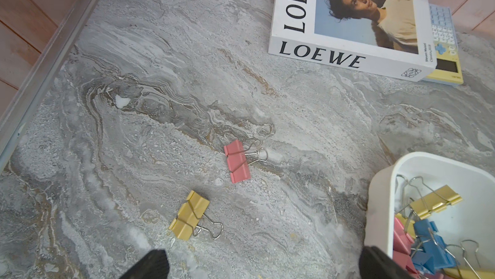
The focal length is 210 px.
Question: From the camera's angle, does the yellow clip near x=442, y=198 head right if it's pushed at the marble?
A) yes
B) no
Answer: B

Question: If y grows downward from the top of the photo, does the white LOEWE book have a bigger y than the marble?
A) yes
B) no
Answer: B

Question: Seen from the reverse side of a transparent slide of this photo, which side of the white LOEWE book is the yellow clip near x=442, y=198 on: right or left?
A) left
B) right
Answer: A

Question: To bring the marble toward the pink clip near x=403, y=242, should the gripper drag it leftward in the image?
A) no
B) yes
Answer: A

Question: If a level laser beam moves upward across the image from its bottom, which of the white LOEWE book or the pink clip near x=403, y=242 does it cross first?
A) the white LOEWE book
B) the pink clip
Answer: B

